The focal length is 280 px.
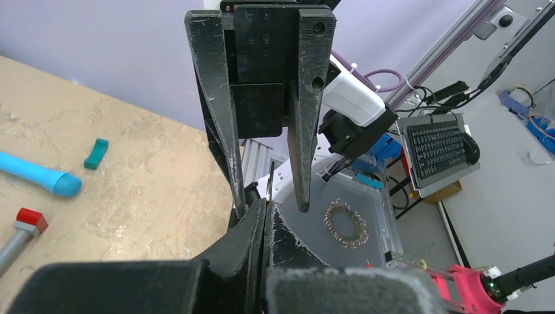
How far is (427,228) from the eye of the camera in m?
2.502

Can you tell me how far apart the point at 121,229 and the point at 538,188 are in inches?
105.08

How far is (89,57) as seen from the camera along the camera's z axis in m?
0.746

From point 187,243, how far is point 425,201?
269.0 centimetres

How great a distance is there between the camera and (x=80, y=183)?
592 millimetres

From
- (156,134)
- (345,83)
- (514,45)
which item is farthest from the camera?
(156,134)

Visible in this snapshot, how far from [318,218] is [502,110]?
8.342 ft

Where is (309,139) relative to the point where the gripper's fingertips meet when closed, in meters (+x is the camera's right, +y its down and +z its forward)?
(0.025, -0.037, 0.027)

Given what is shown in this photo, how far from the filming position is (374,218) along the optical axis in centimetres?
97.9

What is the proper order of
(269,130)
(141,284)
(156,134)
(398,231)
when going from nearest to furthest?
(141,284) < (269,130) < (156,134) < (398,231)

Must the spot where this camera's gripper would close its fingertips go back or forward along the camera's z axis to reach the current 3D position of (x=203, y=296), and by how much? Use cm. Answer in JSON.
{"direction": "back", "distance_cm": 11.0}

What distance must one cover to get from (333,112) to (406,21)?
31.0 cm

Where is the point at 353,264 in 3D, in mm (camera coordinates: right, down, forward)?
(208, 304, 811)

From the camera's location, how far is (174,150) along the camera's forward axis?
2.583 ft

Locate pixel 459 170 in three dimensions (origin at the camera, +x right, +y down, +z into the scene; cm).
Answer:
(51.2, 3.2, 80.3)

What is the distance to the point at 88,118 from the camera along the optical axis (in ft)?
2.381

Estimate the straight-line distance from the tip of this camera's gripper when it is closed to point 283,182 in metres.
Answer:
0.444

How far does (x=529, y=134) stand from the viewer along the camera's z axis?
222.2 cm

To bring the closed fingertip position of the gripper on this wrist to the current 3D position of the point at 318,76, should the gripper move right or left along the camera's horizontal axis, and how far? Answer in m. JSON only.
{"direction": "right", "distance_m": 0.031}

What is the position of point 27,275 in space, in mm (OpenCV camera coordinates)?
(-442, 202, 485)

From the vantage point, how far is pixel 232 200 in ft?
2.529

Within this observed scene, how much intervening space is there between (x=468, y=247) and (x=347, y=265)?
7.219 feet

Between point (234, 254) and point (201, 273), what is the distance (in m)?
0.044

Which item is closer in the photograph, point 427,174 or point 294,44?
point 294,44

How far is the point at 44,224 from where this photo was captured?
52.1 centimetres

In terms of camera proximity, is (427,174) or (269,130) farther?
(427,174)

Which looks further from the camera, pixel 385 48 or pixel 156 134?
pixel 156 134
